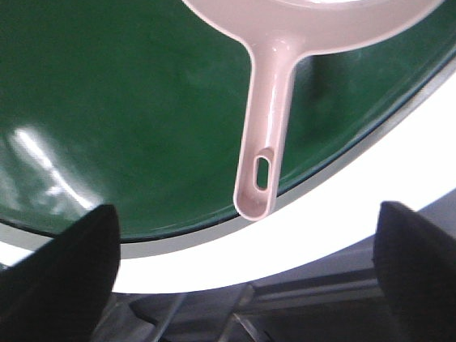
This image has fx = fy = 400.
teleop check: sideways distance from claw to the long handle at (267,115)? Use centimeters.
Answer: 1.7 to the right
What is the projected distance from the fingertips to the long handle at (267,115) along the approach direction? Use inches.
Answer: 6.3
